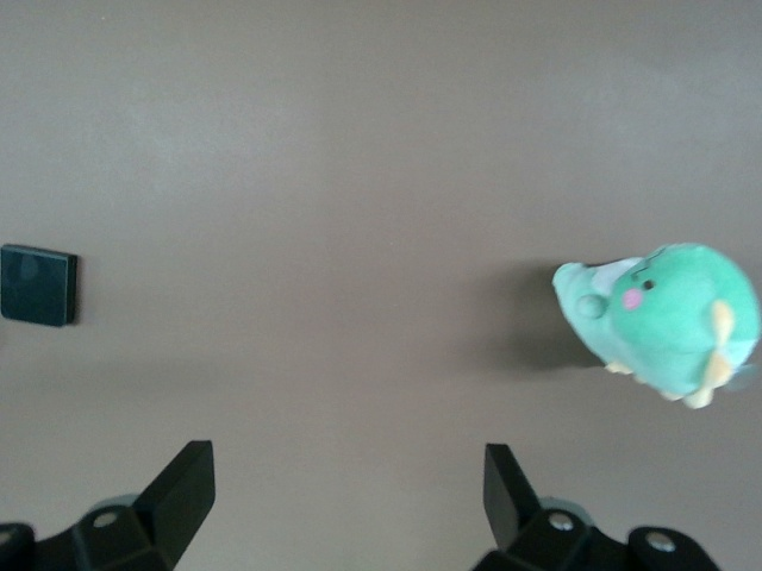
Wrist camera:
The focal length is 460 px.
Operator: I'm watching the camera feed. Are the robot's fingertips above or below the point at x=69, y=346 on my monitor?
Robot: below
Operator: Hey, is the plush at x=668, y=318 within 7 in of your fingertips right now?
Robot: no
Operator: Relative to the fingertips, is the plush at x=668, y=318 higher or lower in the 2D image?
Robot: higher
